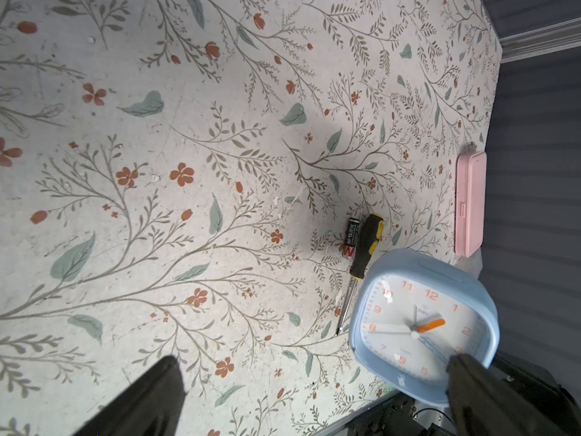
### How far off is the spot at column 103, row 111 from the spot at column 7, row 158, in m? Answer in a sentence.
The distance of the spot at column 7, row 158 from the spot at column 103, row 111 is about 0.052 m.

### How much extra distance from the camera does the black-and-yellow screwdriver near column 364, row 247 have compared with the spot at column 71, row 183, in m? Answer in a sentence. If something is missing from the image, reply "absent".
Subtracting the depth of the spot at column 71, row 183 from that of the black-and-yellow screwdriver near column 364, row 247 gives 0.160 m.

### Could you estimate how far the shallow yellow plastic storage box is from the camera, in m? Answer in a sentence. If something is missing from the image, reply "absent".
absent

